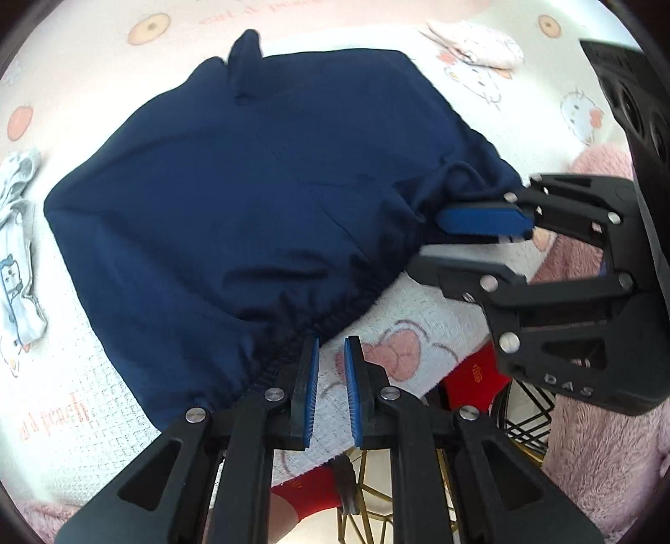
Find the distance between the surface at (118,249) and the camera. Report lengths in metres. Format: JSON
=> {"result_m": 0.128}
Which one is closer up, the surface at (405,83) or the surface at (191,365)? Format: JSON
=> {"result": "surface at (191,365)"}
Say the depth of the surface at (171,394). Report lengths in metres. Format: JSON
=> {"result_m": 0.118}
